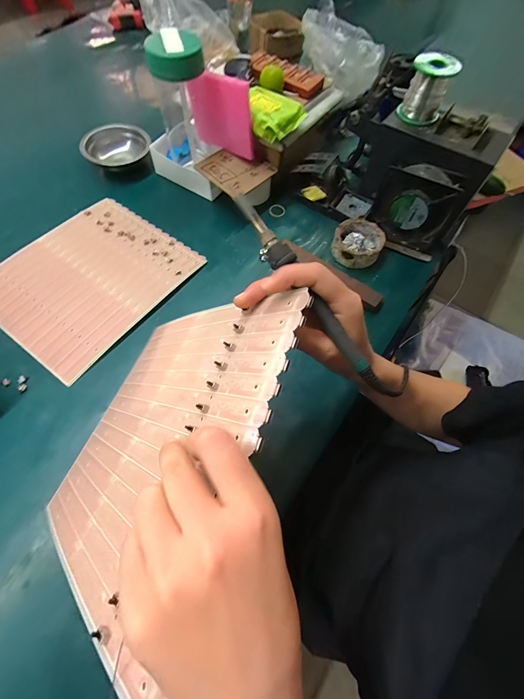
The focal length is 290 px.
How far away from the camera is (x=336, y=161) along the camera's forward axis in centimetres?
54.8

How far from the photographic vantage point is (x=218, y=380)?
0.223 metres

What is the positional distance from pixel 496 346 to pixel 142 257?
3.251 ft

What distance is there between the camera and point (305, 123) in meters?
0.534

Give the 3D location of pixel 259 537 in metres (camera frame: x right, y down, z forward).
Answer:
(-0.001, 0.080, 0.125)

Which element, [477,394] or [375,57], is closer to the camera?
[477,394]

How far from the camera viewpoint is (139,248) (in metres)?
0.510

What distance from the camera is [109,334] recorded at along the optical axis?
0.425 m

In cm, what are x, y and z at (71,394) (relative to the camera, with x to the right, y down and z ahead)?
(-25.5, 6.1, 39.3)

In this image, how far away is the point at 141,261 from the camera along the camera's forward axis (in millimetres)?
499

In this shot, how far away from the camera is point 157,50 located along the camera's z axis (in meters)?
0.430

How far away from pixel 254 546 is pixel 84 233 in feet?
1.898

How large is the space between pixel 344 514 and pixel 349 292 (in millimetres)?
367

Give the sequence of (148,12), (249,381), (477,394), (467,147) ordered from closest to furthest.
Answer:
1. (249,381)
2. (477,394)
3. (467,147)
4. (148,12)

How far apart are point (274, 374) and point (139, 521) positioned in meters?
0.105

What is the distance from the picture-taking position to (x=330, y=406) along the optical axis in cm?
39.5

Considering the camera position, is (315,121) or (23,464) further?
(315,121)

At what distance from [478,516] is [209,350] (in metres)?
0.252

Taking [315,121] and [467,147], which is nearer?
[467,147]

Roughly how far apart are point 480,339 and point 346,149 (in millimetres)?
666

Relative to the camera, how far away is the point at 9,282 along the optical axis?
0.467 meters

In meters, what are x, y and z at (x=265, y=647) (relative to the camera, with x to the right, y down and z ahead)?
(0.001, 0.120, 0.118)

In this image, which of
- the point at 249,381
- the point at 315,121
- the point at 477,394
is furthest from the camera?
the point at 315,121
